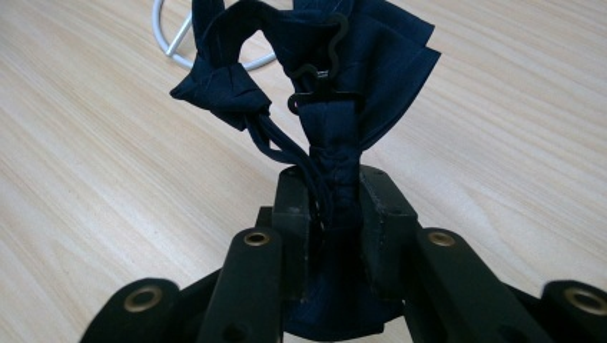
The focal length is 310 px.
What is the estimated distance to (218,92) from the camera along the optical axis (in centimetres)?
9.0

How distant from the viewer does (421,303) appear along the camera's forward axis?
0.066 m

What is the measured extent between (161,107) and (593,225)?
0.298 meters

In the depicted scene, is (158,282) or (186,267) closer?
(158,282)

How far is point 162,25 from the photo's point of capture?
0.854ft

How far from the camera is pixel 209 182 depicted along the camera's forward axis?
215 millimetres

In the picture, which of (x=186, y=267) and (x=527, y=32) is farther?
(x=527, y=32)

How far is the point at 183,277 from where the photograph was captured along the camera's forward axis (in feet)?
0.648

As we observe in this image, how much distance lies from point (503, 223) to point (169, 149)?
0.748ft

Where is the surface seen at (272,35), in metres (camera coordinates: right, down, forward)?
(-0.009, -0.039, 0.088)

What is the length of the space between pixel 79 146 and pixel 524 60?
1.092 feet

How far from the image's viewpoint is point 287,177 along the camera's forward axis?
95 millimetres

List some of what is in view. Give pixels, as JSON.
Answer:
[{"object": "dark bow tie", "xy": [337, 86]}]

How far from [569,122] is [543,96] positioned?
2.3 cm

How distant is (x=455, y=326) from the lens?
5.0 centimetres

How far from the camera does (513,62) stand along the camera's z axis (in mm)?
220

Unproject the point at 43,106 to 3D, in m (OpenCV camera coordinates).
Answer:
(-0.209, -0.052, 0.249)
